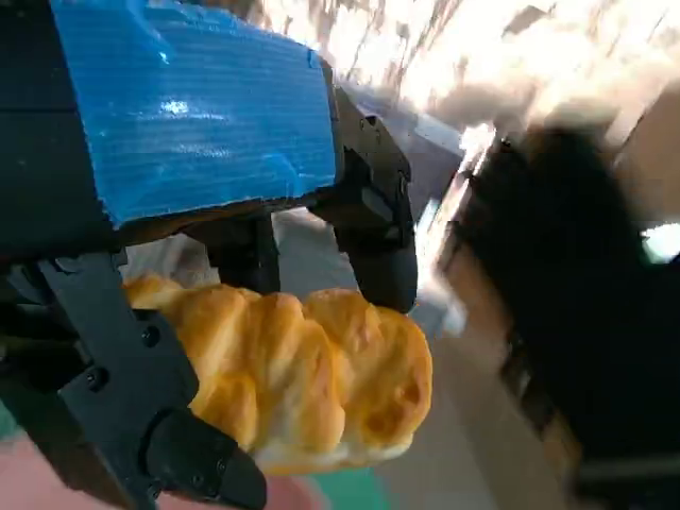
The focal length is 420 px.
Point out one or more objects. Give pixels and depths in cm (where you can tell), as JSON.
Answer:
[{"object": "bowl", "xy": [27, 483], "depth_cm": 21.1}, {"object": "bread", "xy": [308, 377]}]

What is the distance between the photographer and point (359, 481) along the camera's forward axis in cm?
44.3

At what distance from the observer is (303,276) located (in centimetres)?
90.9

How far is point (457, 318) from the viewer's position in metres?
1.09

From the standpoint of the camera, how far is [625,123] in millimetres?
3174
